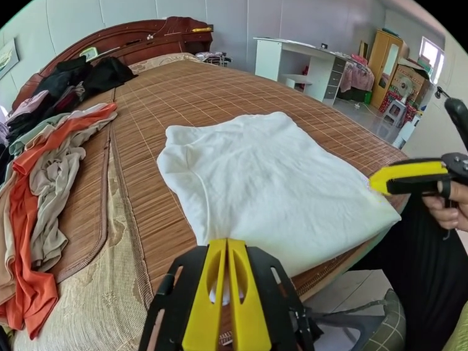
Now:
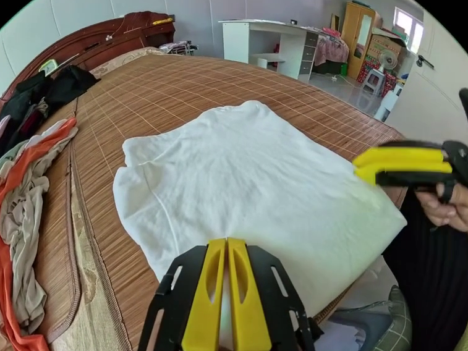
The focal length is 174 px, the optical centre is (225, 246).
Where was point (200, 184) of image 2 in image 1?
[230, 166]
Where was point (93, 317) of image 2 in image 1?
[114, 257]
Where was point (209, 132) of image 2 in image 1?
[241, 130]
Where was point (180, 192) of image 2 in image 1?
[214, 169]
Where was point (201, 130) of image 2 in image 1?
[234, 128]
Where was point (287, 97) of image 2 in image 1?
[307, 115]
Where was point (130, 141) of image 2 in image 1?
[173, 127]
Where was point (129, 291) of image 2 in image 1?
[156, 237]
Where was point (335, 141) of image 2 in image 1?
[344, 153]
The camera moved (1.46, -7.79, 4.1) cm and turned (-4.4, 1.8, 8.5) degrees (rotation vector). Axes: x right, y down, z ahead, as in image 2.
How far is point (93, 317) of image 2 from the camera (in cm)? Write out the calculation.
Same point in image 1: (114, 257)
Lens distortion: too large to triangulate
Depth ≈ 19.6 cm
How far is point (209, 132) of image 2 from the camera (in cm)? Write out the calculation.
Same point in image 1: (241, 130)
Lens distortion: too large to triangulate
Depth ≈ 31.3 cm
